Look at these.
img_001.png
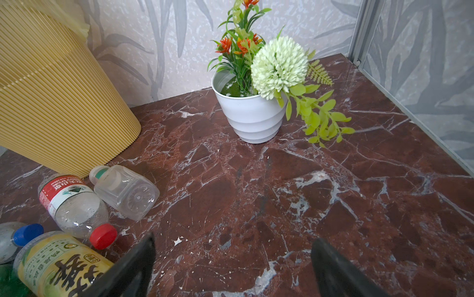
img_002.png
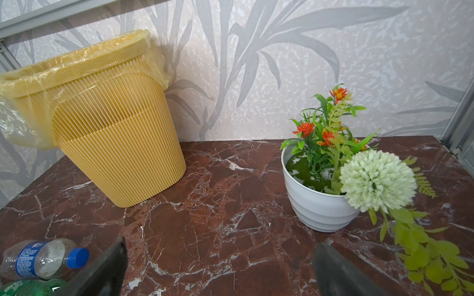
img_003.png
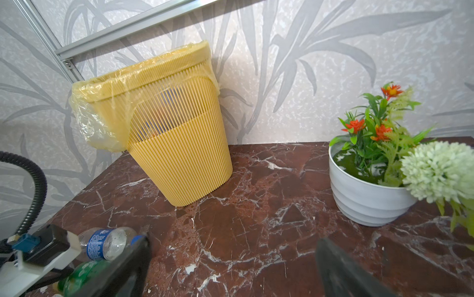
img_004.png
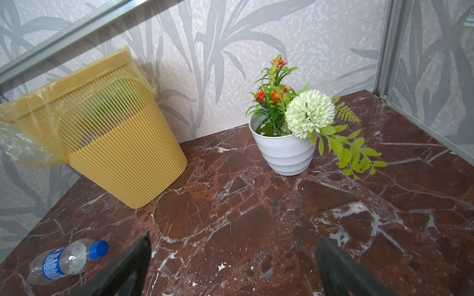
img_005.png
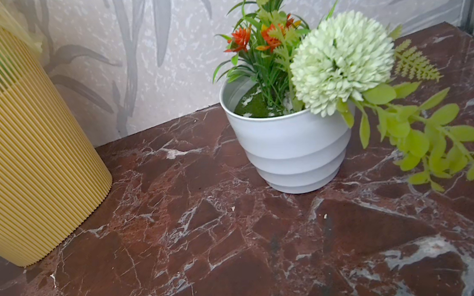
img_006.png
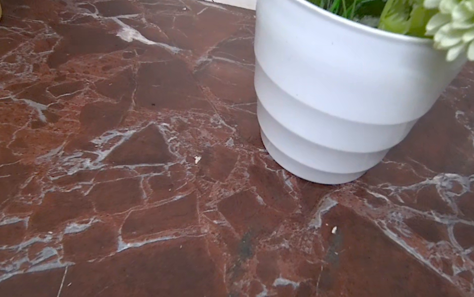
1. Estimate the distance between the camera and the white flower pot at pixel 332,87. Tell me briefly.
Somewhere near 16.9 cm.
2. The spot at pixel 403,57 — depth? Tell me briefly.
That's 14.8 cm.
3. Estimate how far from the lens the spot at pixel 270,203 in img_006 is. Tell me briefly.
Estimated at 22.2 cm.
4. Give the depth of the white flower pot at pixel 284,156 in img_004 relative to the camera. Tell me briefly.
That's 30.2 cm.
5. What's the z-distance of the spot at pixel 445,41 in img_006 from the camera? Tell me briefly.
It's about 12.4 cm away.
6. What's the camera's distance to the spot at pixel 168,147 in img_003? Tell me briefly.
I'd estimate 33.7 cm.
